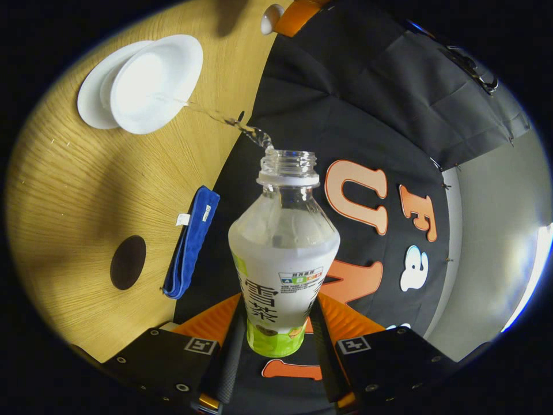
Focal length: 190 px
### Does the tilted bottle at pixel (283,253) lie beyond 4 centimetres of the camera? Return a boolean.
True

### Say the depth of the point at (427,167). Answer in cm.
83.5 centimetres

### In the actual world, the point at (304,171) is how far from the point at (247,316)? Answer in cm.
10.8 centimetres

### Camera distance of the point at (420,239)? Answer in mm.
674 millimetres

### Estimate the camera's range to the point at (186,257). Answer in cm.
38.2 centimetres

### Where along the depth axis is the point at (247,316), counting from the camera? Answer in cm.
10.3 centimetres

